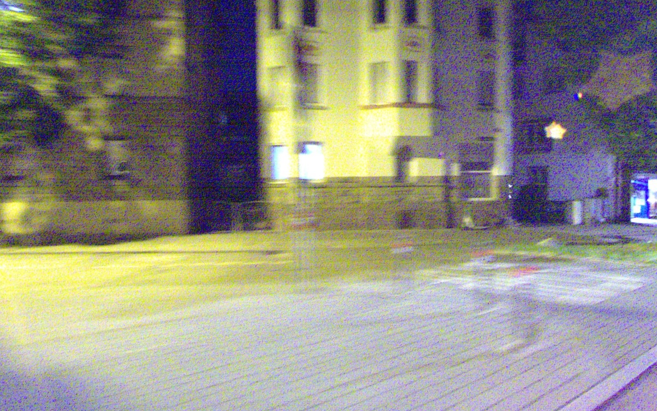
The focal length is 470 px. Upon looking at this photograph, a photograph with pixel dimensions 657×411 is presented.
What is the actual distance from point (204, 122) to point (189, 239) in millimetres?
7907

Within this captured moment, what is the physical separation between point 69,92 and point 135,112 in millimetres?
3081

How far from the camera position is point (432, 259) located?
1172cm

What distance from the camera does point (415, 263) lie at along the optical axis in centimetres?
1103

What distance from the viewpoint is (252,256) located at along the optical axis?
1298 cm

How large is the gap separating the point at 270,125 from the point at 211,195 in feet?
21.2

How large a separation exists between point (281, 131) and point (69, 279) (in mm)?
11083

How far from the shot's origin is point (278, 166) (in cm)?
1961

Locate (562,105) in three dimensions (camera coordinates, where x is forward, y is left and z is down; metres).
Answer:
(27.07, -13.65, -5.57)

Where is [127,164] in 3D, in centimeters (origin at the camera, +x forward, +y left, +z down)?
(1840, 784, -157)

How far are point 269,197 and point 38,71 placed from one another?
29.9 feet

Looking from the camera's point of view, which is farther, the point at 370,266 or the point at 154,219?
the point at 154,219

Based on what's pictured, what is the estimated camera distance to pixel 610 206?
25006 millimetres

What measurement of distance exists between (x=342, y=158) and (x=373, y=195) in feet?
6.31

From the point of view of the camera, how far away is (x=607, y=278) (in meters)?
8.48

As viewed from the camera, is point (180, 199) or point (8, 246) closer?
point (8, 246)

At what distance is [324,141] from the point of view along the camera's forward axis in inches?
750

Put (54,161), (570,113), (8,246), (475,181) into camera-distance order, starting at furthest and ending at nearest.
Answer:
1. (570,113)
2. (475,181)
3. (54,161)
4. (8,246)

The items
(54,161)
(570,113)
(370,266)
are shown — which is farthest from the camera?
(570,113)

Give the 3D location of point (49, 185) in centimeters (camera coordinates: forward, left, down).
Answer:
(1828, 1082, -74)

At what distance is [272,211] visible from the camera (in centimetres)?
1944

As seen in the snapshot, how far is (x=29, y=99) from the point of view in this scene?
1362cm

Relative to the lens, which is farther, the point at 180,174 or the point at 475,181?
the point at 475,181
